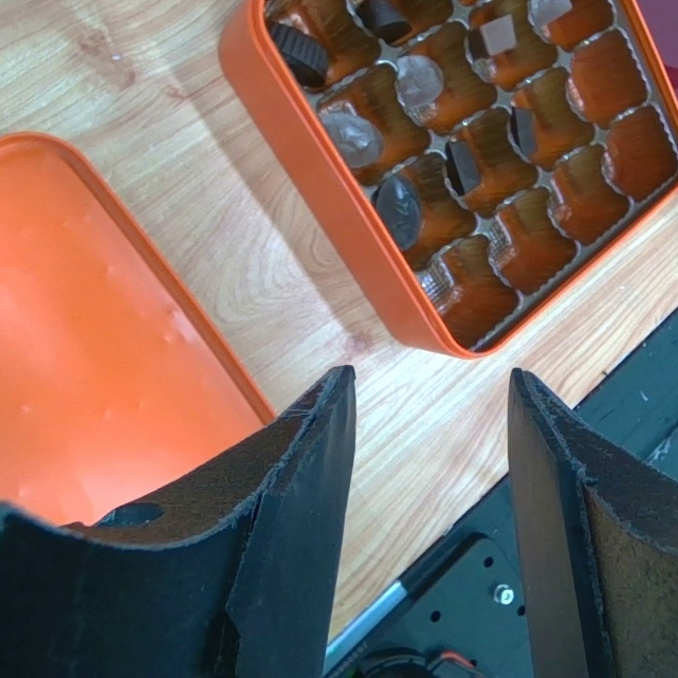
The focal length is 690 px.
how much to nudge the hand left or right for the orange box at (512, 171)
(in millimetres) 38 mm to the right.
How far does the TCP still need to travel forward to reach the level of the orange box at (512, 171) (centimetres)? Approx. 18.8 cm.
